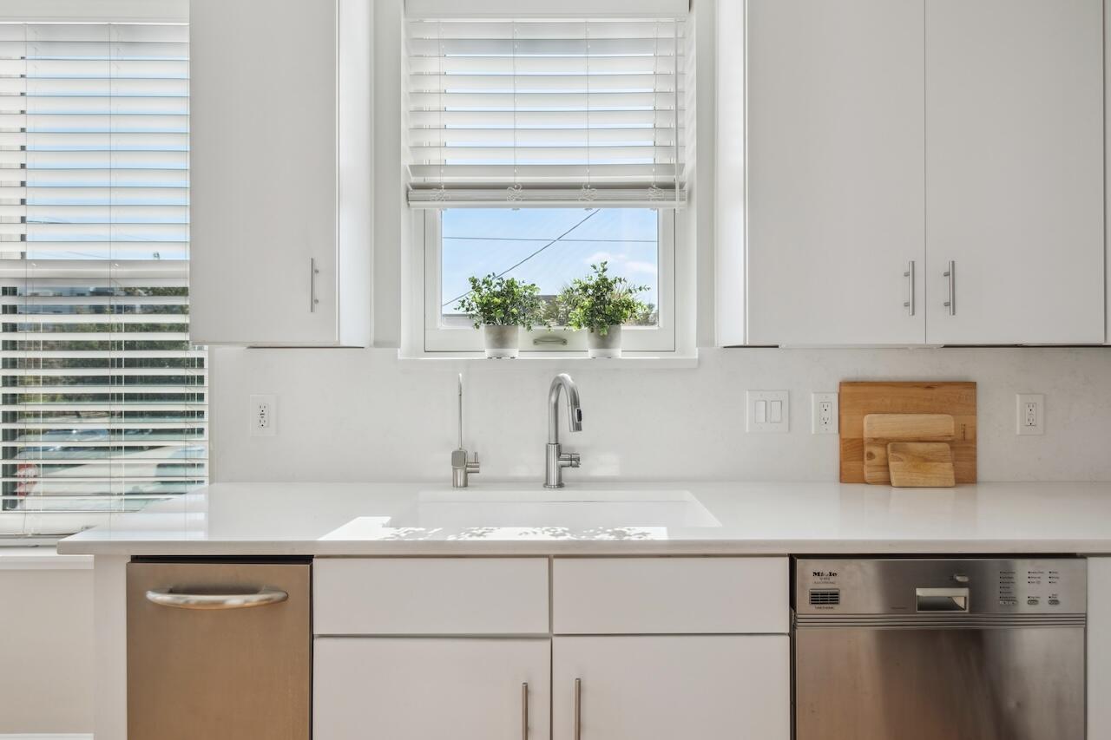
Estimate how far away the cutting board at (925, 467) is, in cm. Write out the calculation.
Edges: (888, 464), (954, 465)
Actual size ≈ 18.6 cm
Apparent size = sqrt((954 - 888)^2 + (465 - 464)^2) = 66 px
Focal length ≈ 620 px
Distance from the camera = focal length * actual size / apparent size = 620 * 18.6 / 66 = 174.7 cm
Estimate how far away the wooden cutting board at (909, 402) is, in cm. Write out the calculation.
Edges: (838, 432), (976, 432)
Actual size ≈ 39.9 cm
Apparent size = 976 - 838 = 138 px
Distance from the camera = focal length * actual size / apparent size = 620 * 39.9 / 138 = 179.3 cm
